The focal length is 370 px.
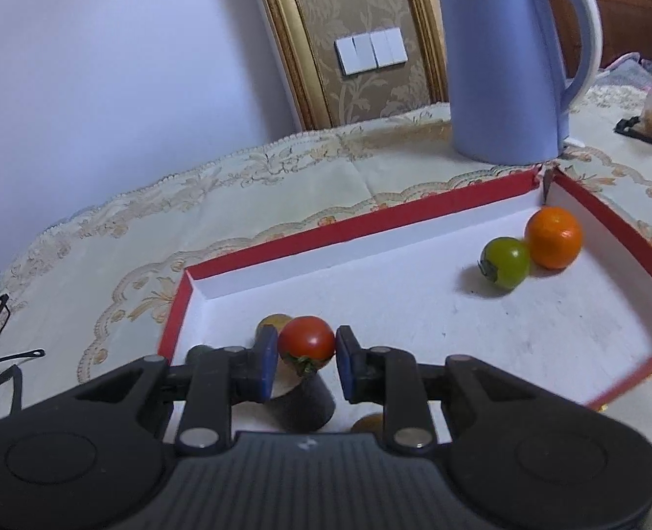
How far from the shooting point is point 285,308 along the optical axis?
26.0cm

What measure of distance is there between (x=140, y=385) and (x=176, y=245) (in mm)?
336

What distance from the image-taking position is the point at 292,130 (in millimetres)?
907

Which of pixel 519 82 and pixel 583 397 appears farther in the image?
pixel 519 82

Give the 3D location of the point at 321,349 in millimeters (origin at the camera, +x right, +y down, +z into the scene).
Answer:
(-1, 33, 140)

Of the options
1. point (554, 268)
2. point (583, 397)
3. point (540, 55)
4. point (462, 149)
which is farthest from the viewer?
point (462, 149)

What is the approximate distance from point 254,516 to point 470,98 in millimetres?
406

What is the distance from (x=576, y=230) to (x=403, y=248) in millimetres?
133

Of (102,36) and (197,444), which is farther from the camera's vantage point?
(102,36)

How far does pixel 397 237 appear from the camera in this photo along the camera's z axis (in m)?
0.28

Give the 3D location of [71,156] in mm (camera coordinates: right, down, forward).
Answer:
(-664, -276, 754)

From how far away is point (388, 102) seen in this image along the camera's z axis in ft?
2.77

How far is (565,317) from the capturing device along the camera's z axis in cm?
18.8

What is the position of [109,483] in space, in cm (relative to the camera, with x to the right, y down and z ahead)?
(-3.5, 3.7, 4.5)

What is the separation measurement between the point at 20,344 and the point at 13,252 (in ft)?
2.61

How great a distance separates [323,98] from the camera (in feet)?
2.60

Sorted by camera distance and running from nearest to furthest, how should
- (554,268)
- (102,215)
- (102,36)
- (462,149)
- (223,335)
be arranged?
1. (554,268)
2. (223,335)
3. (462,149)
4. (102,215)
5. (102,36)

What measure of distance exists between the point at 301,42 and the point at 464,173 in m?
0.56

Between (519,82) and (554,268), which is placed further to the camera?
(519,82)

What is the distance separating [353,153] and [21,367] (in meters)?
0.48

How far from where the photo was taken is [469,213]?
0.27m

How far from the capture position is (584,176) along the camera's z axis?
0.986 feet

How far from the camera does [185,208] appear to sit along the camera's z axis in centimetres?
46.5
